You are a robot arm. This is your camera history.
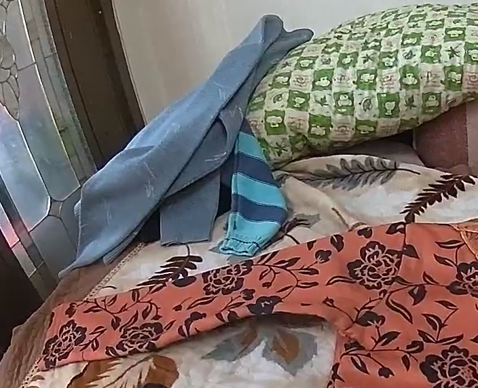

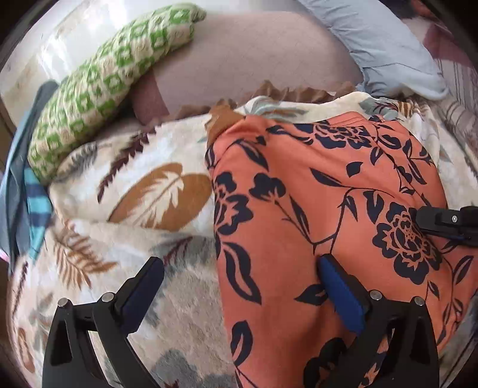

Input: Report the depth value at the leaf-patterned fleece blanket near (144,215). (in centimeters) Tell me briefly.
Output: Approximately 19.2 centimetres.
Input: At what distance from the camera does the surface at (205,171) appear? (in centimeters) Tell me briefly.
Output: Estimated at 21.1 centimetres.
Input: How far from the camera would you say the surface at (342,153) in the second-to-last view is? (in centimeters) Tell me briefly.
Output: Close to 76.9 centimetres.
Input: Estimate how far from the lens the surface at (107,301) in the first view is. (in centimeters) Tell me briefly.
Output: 57.2 centimetres, roughly.
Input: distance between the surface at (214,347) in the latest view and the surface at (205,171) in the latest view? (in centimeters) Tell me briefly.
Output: Roughly 18.2 centimetres.
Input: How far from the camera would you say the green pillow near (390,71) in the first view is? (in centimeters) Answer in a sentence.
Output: I'd estimate 65.8 centimetres.
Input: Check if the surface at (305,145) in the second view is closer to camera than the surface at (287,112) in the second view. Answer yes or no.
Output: yes
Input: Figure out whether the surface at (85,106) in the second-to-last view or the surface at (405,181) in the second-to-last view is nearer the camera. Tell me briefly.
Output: Looks like the surface at (405,181) in the second-to-last view.
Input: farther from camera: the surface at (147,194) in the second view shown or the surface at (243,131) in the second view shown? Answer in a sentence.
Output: That's the surface at (147,194) in the second view shown.
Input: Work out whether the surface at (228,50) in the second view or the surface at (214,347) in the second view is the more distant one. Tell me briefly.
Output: Probably the surface at (228,50) in the second view.
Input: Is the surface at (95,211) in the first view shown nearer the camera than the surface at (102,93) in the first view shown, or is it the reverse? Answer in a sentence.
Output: The surface at (95,211) in the first view shown is the nearer one.
